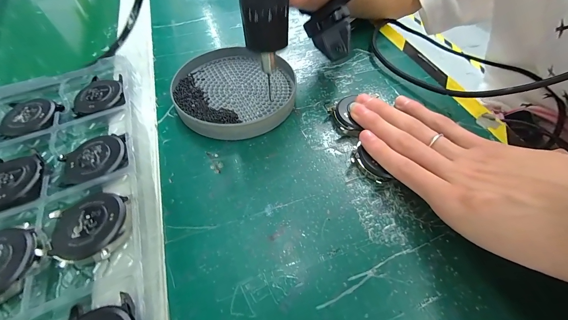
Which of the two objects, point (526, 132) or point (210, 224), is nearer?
point (210, 224)

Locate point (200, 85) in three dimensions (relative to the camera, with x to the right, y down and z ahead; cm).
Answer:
(-8.2, -7.3, 24.0)

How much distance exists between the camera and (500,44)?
0.358m

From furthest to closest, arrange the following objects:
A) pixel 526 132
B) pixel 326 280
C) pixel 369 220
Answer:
1. pixel 526 132
2. pixel 369 220
3. pixel 326 280

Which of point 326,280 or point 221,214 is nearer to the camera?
point 326,280

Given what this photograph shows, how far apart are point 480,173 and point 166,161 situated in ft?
0.717

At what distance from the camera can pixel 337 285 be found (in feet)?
0.481

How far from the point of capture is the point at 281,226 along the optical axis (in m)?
0.167

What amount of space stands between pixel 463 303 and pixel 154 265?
184mm

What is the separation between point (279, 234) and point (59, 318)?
0.132 m

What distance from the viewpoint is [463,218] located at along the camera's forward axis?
0.141 meters

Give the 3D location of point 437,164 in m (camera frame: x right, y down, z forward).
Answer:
(0.103, 0.003, 0.164)

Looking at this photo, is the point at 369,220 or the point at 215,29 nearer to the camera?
the point at 369,220

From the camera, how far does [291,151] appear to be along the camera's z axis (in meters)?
0.205

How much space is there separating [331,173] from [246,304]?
0.107 meters

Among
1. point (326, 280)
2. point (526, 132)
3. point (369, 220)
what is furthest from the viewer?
point (526, 132)

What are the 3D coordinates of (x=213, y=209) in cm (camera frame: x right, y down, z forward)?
(-5.0, 3.5, 17.5)

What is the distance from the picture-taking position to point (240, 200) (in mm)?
179

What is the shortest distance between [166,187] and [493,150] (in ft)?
0.755

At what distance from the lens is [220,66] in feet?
0.846

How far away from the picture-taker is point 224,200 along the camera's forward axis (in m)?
0.179

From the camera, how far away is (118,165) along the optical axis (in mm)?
182

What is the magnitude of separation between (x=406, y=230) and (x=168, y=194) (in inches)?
6.72
